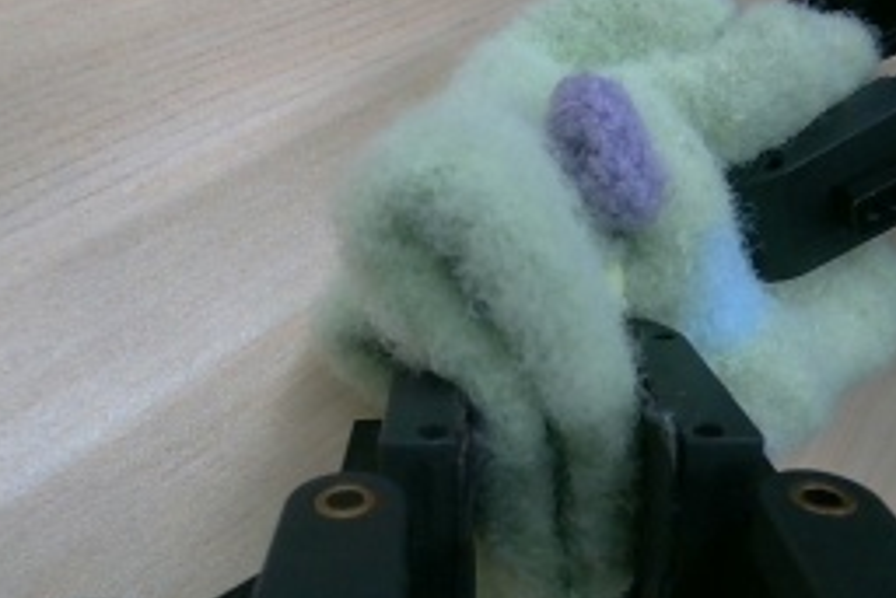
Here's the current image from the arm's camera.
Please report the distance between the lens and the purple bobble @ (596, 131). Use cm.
The camera is 8.2 centimetres from the purple bobble @ (596, 131).

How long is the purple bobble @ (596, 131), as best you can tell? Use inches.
I make the purple bobble @ (596, 131) about 0.7 inches.

